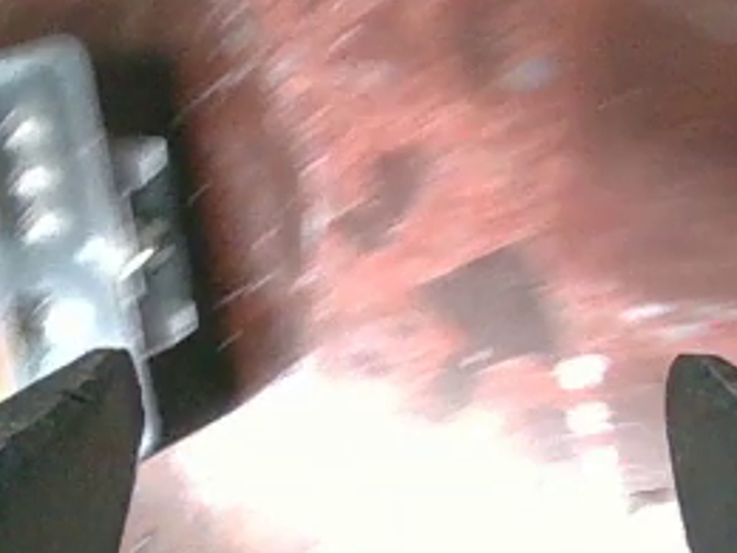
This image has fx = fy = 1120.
The scene depth at the point at <412, 398> is 0.23 m.
In this image, the depth of the point at <18, 477> is roughly 0.10 m.
The point at <55, 21> is at a depth of 0.26 m.
The camera is separated from the point at <344, 463> by 0.24 m.
The point at <636, 41> is at a depth of 0.20 m.
Measured from the camera, the point at <151, 534> is 0.27 m away.
